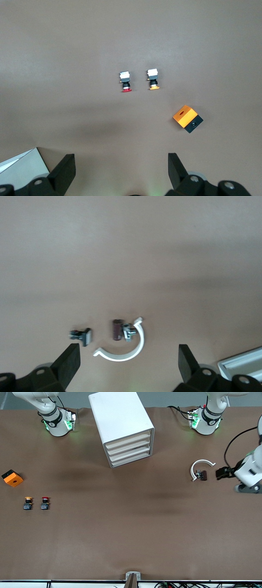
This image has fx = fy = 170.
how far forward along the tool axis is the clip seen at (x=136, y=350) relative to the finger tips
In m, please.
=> Close to 0.370 metres.
